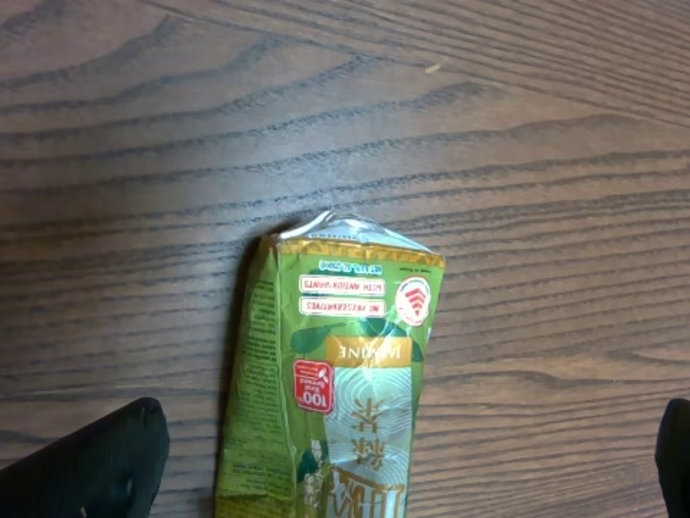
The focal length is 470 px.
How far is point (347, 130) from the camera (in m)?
0.18
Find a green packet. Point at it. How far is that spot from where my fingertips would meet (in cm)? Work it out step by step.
Where the fingertips would meet: at (400, 425), depth ≈ 9.5 cm
Green packet: at (342, 288), depth ≈ 13.1 cm
Forward = object depth − fingertip depth = 13.1 − 9.5 = 3.6 cm
Right of the fingertips ≈ -1.6 cm
Down from the fingertips ≈ -2.6 cm
Straight-line distance = √(forward² + right² + down²) = √(3.6² + (-1.6)² + (-2.6)²) = 4.7 cm
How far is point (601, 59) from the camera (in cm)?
22.9
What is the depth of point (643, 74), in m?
0.24
